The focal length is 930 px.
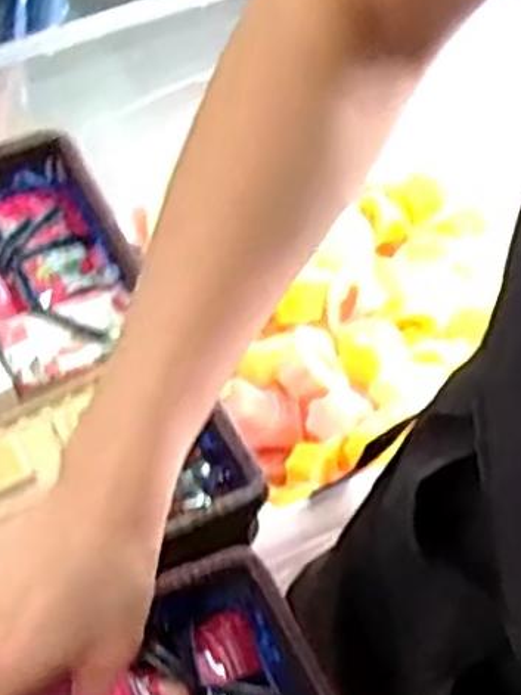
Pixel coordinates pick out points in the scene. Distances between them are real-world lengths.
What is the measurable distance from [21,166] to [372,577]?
35.0cm

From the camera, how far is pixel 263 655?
49.1cm

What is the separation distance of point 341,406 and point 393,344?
0.09 meters

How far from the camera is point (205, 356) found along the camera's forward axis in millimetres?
351

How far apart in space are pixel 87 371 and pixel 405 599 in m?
0.23

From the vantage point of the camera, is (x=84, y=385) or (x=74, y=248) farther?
(x=74, y=248)

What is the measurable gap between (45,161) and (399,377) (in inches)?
15.70

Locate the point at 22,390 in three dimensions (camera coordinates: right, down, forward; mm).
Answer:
(-141, 26, 541)

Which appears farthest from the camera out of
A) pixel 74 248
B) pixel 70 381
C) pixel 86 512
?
pixel 74 248

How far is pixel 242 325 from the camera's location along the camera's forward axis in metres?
0.36

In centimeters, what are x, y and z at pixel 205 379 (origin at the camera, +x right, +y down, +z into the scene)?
(-2.1, 1.3, 35.5)

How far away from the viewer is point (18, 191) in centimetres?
63.2

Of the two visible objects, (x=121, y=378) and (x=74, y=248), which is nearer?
(x=121, y=378)

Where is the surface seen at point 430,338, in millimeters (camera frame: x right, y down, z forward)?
(170, -4, 980)

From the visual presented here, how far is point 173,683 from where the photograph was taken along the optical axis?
46.3 centimetres

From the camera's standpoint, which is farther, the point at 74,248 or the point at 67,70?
the point at 67,70

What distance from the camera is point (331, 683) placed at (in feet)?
1.48

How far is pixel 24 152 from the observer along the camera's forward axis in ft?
2.05

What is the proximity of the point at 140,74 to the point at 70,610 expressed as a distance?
65.0cm

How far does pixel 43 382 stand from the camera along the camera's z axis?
0.55 metres

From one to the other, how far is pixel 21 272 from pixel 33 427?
0.11 meters

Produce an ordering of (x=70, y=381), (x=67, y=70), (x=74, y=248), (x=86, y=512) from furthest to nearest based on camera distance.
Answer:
(x=67, y=70), (x=74, y=248), (x=70, y=381), (x=86, y=512)

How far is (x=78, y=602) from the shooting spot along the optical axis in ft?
1.11
